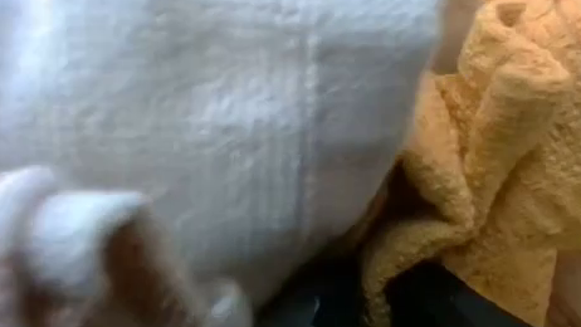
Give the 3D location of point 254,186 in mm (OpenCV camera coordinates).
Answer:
(-6, 4, 77)

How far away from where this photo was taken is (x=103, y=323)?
6.8 centimetres

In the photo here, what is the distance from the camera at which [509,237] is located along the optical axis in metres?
0.085

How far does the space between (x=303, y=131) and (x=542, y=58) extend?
5.2cm

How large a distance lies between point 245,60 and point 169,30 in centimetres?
1.4

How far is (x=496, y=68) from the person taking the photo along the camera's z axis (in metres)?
0.084

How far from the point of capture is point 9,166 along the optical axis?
0.081m

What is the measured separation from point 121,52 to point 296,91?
32 millimetres

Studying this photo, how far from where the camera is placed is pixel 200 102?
0.077 meters

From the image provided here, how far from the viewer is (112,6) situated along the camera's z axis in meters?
0.076

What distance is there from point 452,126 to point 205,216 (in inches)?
2.22

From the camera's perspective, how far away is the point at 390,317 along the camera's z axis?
0.086 m

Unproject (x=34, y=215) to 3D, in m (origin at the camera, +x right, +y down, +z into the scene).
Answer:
(-0.038, 0.008, 0.065)

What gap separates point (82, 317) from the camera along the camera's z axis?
0.213 feet

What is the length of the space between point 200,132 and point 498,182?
6.2cm

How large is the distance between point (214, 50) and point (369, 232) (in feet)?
0.160

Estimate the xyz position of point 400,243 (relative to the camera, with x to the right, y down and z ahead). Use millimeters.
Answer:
(23, 17, 82)

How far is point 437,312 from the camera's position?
0.062 m
